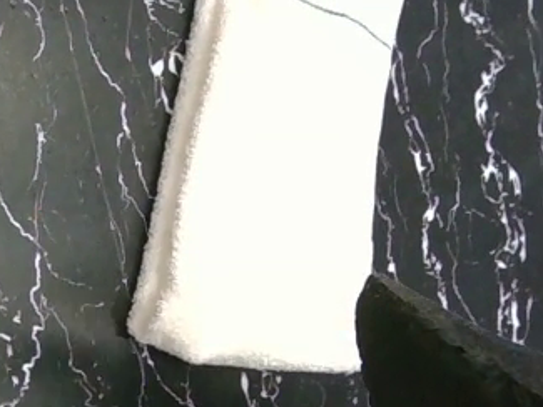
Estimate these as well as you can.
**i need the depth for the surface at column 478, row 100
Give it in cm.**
59.2cm.

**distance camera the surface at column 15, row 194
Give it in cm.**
32.5cm.

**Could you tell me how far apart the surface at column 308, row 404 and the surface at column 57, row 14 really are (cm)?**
27.9cm.

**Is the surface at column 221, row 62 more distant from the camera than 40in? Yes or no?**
No.

